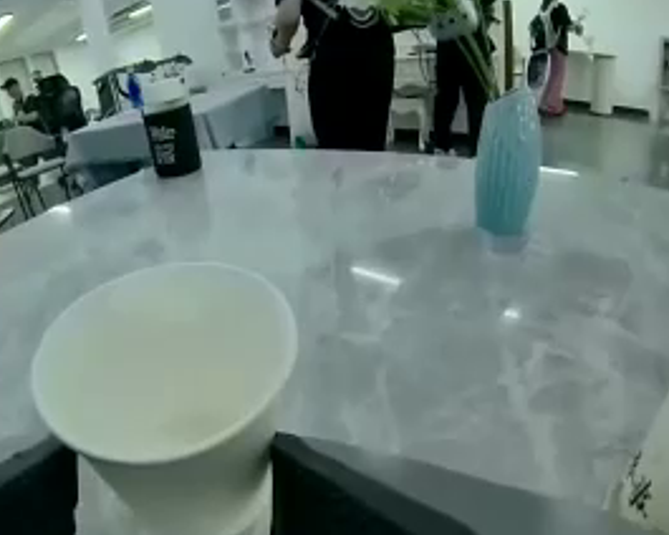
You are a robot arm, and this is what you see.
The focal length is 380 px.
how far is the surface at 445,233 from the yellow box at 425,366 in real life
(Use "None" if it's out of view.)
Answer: None
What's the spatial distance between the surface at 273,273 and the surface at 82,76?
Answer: About 5.31 metres apart.
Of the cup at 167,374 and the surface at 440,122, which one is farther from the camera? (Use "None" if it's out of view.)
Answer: The more distant is the surface at 440,122.
